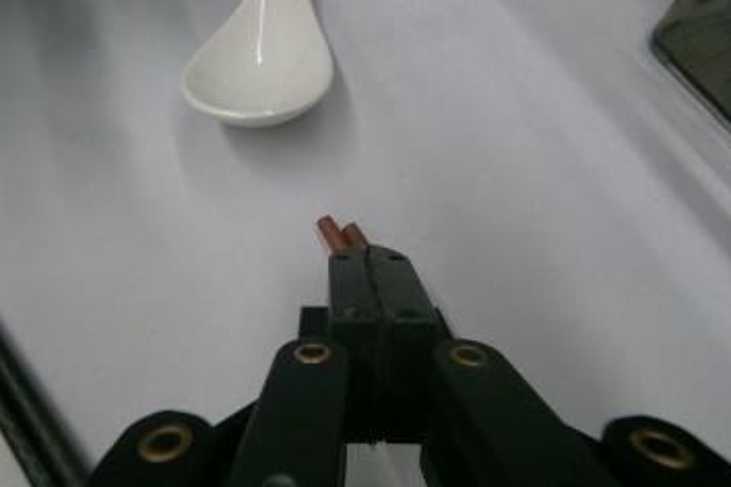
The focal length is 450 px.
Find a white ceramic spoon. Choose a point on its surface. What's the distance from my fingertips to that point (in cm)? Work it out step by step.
Where the fingertips would meet: pixel (355, 274), depth ≈ 11.2 cm
White ceramic spoon: pixel (257, 75), depth ≈ 13.5 cm
Ahead = object depth - fingertip depth = 13.5 - 11.2 = 2.3 cm
Right of the fingertips ≈ -2.8 cm
Down from the fingertips ≈ -5.9 cm
Straight-line distance = sqrt(ahead^2 + right^2 + down^2) = sqrt(2.3^2 + (-2.8)^2 + (-5.9)^2) = 6.9 cm
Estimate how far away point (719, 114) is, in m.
0.135
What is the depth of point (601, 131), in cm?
13.6
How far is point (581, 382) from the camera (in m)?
0.107
